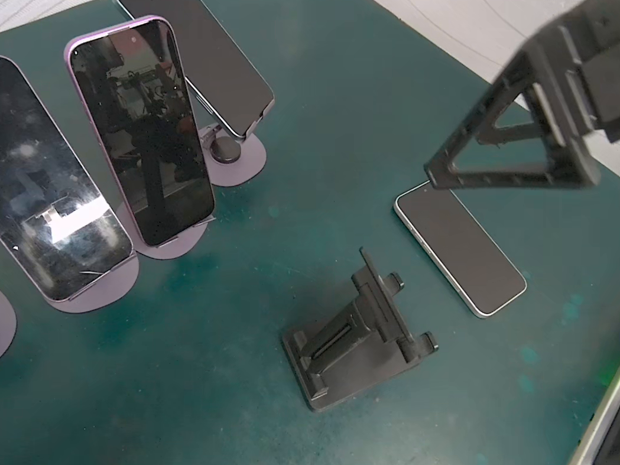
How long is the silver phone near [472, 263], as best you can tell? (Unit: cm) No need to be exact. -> 15
